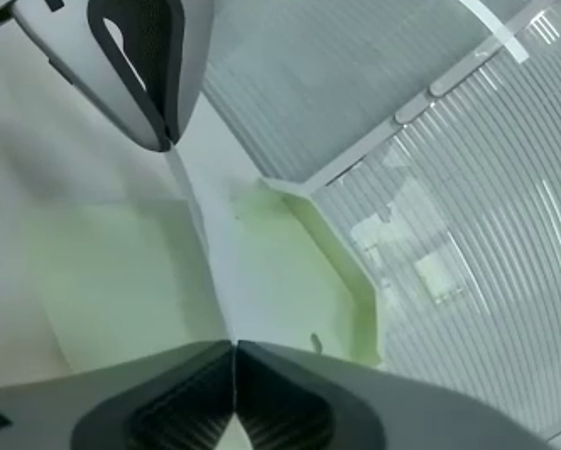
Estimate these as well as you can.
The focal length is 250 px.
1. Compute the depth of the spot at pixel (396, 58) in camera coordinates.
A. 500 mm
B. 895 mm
A
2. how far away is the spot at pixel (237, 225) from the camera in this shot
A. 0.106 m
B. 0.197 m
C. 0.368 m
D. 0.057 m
C
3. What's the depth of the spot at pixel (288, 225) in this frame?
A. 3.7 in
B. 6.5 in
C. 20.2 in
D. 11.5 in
C
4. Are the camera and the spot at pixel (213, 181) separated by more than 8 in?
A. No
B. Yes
B
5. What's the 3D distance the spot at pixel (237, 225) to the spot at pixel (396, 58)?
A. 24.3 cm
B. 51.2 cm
B
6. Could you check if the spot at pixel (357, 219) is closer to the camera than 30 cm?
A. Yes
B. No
B
